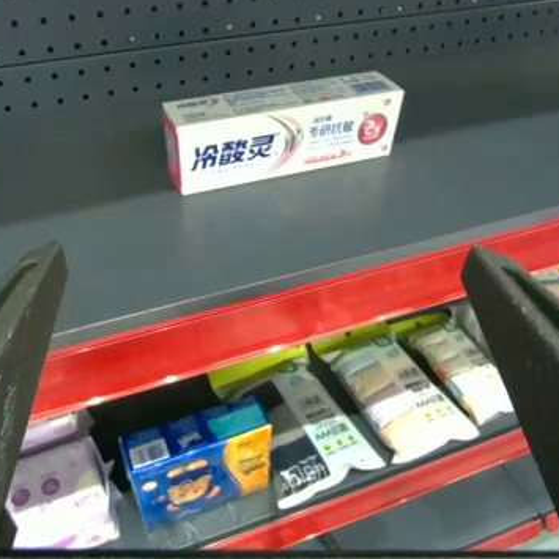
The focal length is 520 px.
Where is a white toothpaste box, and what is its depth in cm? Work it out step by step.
Pixel: (281, 133)
Endpoints: (279, 86), (292, 174)
Span in the image = sqrt((292 - 279)^2 + (174 - 86)^2) = 89 px
Real span: about 7.1 cm
Distance = focal length * real span / span in the image = 520 * 7.1 / 89 = 41.5 cm
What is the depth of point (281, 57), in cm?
56.2
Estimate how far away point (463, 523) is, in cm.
101.4
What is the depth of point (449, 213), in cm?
39.1
